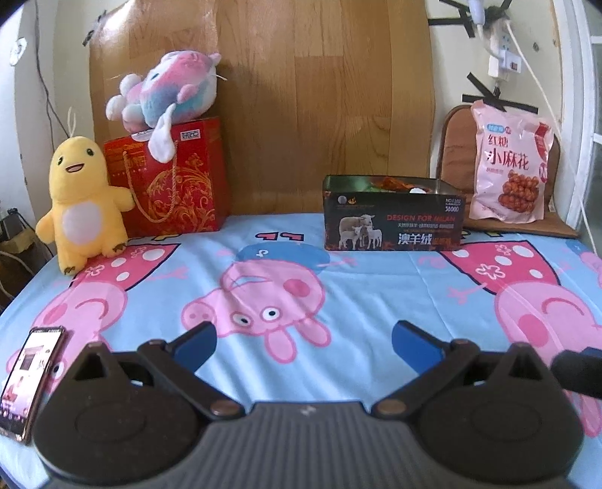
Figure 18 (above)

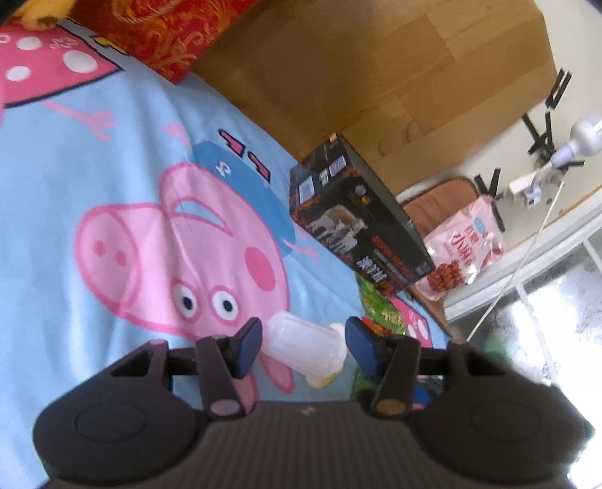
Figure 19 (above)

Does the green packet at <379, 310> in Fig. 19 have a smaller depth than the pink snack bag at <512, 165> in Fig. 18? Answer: yes
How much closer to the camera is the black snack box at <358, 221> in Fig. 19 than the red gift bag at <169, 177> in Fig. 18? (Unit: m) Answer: 0.124
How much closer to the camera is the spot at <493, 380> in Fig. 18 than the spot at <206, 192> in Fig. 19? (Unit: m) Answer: 0.134
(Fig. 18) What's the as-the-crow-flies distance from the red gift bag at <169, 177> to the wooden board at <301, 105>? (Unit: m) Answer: 0.266
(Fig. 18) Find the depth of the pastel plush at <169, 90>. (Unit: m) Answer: 0.326
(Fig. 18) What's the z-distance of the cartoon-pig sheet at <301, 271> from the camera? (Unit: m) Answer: 0.340
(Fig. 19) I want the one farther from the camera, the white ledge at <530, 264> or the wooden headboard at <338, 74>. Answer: white ledge
